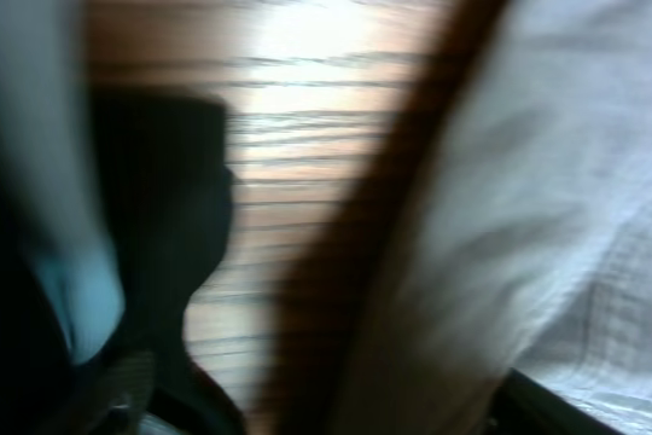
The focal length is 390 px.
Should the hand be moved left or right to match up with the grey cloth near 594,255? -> right
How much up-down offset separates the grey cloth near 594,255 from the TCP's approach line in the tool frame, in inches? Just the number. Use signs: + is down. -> -0.4
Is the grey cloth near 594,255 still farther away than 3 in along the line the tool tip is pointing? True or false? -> false
